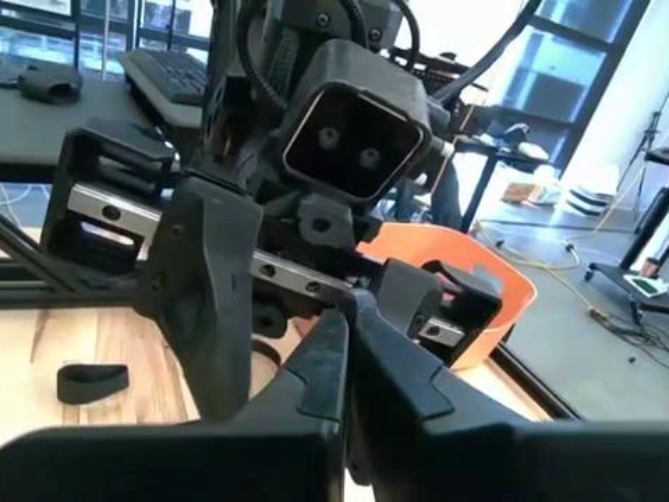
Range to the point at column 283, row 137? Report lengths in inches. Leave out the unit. 6.8
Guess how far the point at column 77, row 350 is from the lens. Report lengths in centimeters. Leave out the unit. 42.9
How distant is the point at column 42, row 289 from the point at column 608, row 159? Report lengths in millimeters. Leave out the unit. 5196
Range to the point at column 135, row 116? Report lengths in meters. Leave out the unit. 0.959
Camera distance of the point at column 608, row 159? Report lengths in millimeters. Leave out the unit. 4593
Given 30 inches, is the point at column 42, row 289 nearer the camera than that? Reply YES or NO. YES.
